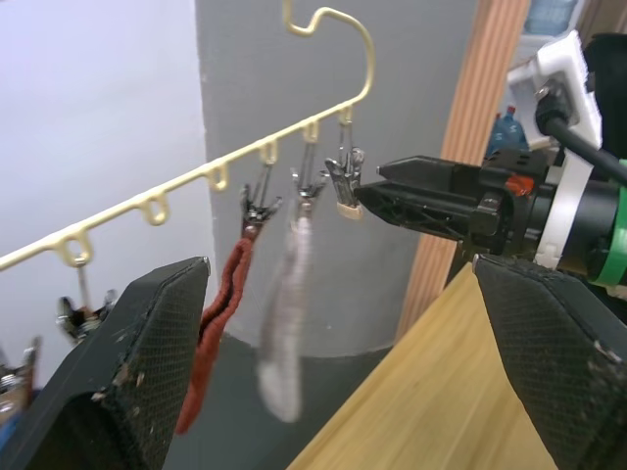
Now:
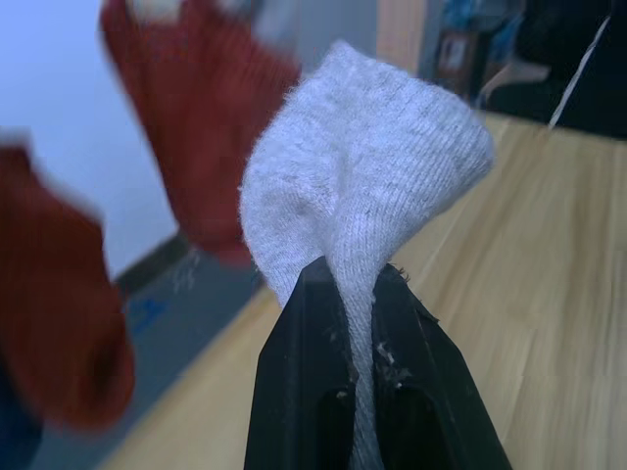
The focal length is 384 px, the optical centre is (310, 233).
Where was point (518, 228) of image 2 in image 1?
hidden
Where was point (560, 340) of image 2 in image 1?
out of view
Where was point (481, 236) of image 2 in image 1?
[503, 419]
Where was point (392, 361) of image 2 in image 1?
on the gripper
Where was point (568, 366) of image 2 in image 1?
out of view
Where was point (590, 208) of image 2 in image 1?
hidden
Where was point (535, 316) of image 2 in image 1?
out of view
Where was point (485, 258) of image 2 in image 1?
[506, 444]
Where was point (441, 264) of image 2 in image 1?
[465, 445]
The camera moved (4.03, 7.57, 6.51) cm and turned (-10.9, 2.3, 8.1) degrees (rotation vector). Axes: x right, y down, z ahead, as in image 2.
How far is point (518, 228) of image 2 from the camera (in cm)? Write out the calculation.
Match in image 1: hidden, so can't triangulate
Depth ≈ 33.0 cm
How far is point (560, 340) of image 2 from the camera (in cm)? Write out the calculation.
Match in image 1: out of view, so can't triangulate
Depth ≈ 24.7 cm
